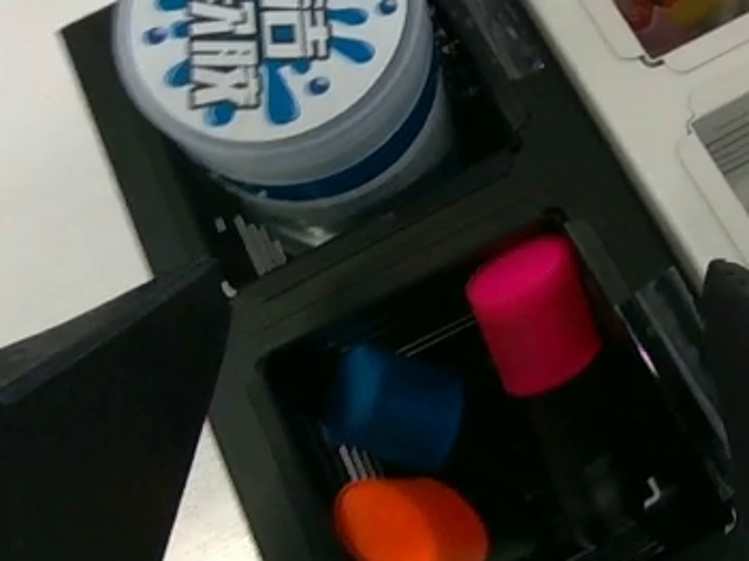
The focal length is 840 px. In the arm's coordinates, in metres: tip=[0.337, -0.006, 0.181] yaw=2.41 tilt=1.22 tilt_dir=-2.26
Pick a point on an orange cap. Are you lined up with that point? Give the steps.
Orange cap: pixel (415, 530)
Where the gripper would land if lowered vertically: (489, 324)
Gap right in the picture ~ -0.015 m
Gap up in the picture ~ -0.043 m
Picture right, in the arm's axes = (cos(yaw), sin(yaw)) = (cos(2.41), sin(2.41)) = (-0.744, 0.668)
Picture up, in the arm's axes = (-sin(yaw), cos(yaw)) = (-0.668, -0.744)
Move = gap right * picture right + gap up * picture up = -0.015 * (-0.744, 0.668) + (-0.043) * (-0.668, -0.744) = (0.040, 0.022) m
Goal = tip + move = (0.337, -0.006) + (0.040, 0.022) = (0.377, 0.016) m
Distance to move = sqrt(0.040**2 + 0.022**2) = 0.046 m
Lined up (within 0.02 m)? 0.046 >= 0.02, so no
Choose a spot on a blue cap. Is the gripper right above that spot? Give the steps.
Blue cap: pixel (395, 406)
Where the gripper would land if lowered vertically: (489, 324)
Gap right in the picture ~ -0.027 m
Gap up in the picture ~ -0.016 m
Picture right, in the arm's axes = (cos(yaw), sin(yaw)) = (cos(2.41), sin(2.41)) = (-0.744, 0.668)
Picture up, in the arm's axes = (-sin(yaw), cos(yaw)) = (-0.668, -0.744)
Move = gap right * picture right + gap up * picture up = -0.027 * (-0.744, 0.668) + (-0.016) * (-0.668, -0.744) = (0.031, -0.006) m
Goal = tip + move = (0.337, -0.006) + (0.031, -0.006) = (0.368, -0.012) m
Distance to move = sqrt(0.031**2 + (-0.006)**2) = 0.032 m
Lined up (within 0.02 m)? 0.032 >= 0.02, so no
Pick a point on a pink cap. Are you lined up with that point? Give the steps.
Pink cap: pixel (534, 316)
Where the gripper would land if lowered vertically: (489, 324)
Gap right in the picture ~ 0.009 m
Gap up in the picture ~ 0.002 m
Picture right, in the arm's axes = (cos(yaw), sin(yaw)) = (cos(2.41), sin(2.41)) = (-0.744, 0.668)
Picture up, in the arm's axes = (-sin(yaw), cos(yaw)) = (-0.668, -0.744)
Move = gap right * picture right + gap up * picture up = 0.009 * (-0.744, 0.668) + 0.002 * (-0.668, -0.744) = (-0.008, 0.005) m
Goal = tip + move = (0.337, -0.006) + (-0.008, 0.005) = (0.329, -0.001) m
Distance to move = sqrt((-0.008)**2 + 0.005**2) = 0.009 m
Lined up (within 0.02 m)? 0.009 < 0.02, so yes
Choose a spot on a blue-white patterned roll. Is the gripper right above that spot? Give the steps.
Blue-white patterned roll: pixel (274, 22)
Where the gripper would land if lowered vertically: (489, 324)
Gap right in the picture ~ -0.039 m
Gap up in the picture ~ 0.052 m
Picture right, in the arm's axes = (cos(yaw), sin(yaw)) = (cos(2.41), sin(2.41)) = (-0.744, 0.668)
Picture up, in the arm's axes = (-sin(yaw), cos(yaw)) = (-0.668, -0.744)
Move = gap right * picture right + gap up * picture up = -0.039 * (-0.744, 0.668) + 0.052 * (-0.668, -0.744) = (-0.006, -0.065) m
Goal = tip + move = (0.337, -0.006) + (-0.006, -0.065) = (0.331, -0.071) m
Distance to move = sqrt((-0.006)**2 + (-0.065)**2) = 0.065 m
Lined up (within 0.02 m)? 0.065 >= 0.02, so no
